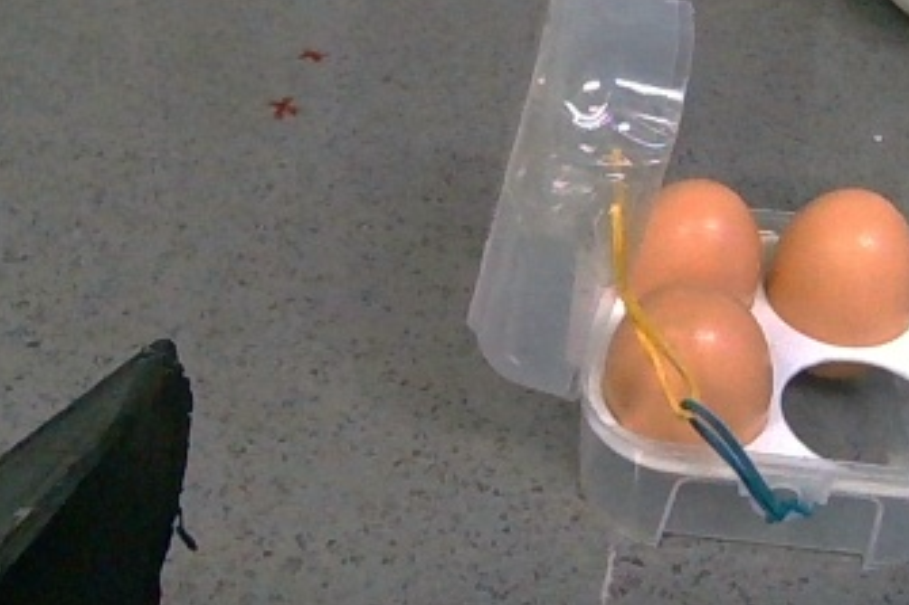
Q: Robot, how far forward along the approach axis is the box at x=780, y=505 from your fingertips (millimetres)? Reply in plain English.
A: Around 98 millimeters forward.
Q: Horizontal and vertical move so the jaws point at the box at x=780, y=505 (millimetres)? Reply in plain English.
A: Needs 48 millimeters to the right and 126 millimeters down to point at the box at x=780, y=505.
